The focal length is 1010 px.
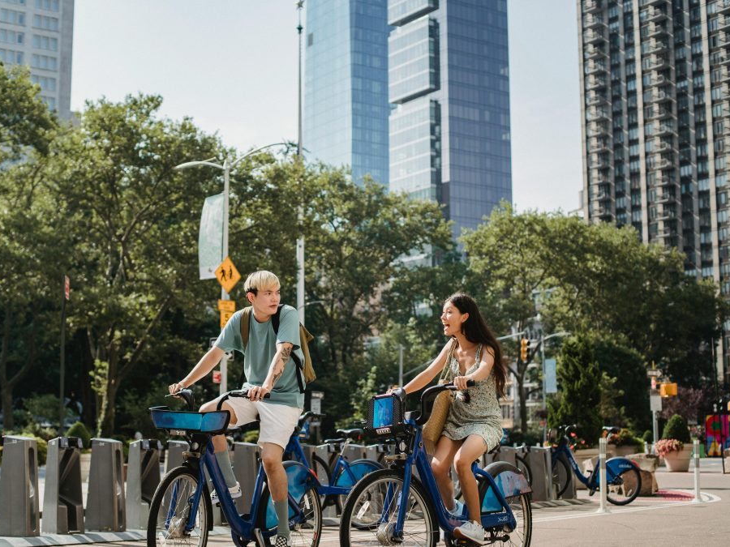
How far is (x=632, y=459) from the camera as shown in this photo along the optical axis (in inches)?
700

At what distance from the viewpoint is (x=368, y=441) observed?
5615cm

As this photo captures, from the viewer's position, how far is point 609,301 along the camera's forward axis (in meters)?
62.1

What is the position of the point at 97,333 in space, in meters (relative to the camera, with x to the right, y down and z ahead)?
(-9.73, 2.19, 36.47)

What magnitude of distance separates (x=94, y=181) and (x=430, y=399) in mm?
29043

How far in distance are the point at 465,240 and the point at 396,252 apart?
4571 millimetres

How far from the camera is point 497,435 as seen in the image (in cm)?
707

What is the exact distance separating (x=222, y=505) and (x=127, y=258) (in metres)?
29.6

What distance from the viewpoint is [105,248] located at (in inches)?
1420

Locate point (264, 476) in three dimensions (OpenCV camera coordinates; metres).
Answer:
(-0.67, 1.34, 6.64)

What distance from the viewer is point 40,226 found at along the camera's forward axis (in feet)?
112

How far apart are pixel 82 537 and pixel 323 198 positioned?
129 ft

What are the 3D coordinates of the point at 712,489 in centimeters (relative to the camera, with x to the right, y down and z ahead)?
(687, 428, 2009)

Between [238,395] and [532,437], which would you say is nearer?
[238,395]

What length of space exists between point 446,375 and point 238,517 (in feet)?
6.11

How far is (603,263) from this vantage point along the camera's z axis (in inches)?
2388

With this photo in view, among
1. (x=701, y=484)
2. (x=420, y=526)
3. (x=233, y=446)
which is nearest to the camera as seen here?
(x=420, y=526)

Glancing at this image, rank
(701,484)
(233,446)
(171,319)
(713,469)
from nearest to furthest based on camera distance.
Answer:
(233,446) → (701,484) → (713,469) → (171,319)

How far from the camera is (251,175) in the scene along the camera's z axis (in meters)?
34.4

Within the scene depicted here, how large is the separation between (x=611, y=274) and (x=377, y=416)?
56.1 m

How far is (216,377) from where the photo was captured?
26.9m

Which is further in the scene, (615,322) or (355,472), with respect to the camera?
(615,322)

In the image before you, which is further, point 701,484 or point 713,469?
point 713,469
